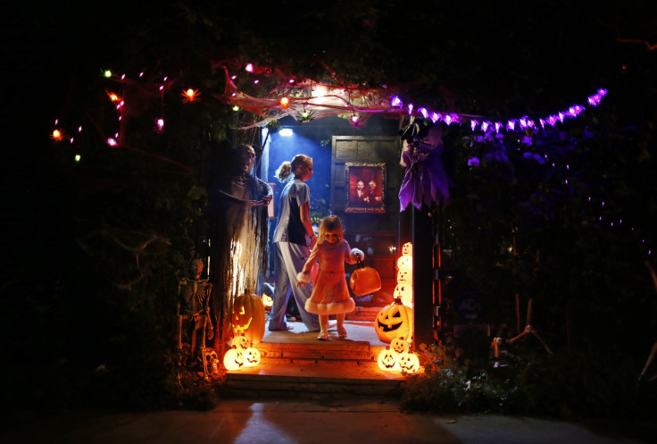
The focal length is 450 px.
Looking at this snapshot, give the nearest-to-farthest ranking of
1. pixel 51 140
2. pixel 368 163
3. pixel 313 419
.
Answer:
pixel 313 419 → pixel 51 140 → pixel 368 163

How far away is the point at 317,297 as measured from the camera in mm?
7215

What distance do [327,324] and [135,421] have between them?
3.15 metres

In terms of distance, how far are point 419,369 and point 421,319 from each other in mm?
739

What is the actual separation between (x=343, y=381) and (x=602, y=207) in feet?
13.4

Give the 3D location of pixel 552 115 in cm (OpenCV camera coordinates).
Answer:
(305, -145, 618)

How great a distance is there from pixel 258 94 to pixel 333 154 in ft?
15.2

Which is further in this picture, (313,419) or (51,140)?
(51,140)

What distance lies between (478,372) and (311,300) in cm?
270

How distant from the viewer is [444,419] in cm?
513

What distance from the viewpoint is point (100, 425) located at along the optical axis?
478 centimetres

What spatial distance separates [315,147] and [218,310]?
20.8 ft

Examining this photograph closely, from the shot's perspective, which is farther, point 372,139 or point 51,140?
point 372,139

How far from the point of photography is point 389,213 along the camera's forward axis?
1119cm

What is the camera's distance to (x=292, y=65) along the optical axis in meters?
6.01

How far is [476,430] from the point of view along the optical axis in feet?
15.8

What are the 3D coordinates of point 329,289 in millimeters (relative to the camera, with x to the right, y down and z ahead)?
(21, 1077, 7191)

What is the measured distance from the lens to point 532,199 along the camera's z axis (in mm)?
5945

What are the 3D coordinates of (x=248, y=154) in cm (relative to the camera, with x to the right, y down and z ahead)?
(-127, -106, 720)

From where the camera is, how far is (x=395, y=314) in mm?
6906

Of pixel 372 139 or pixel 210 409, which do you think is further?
pixel 372 139

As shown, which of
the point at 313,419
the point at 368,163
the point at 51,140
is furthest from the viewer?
the point at 368,163

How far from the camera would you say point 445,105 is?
6.18 m
